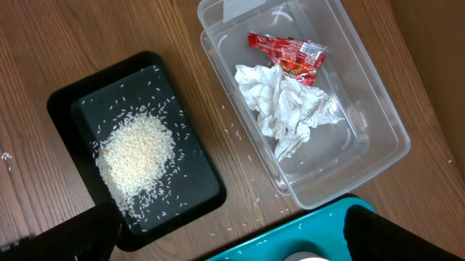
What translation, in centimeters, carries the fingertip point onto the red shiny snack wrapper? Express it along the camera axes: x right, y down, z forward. 11.0, -15.9, 29.2
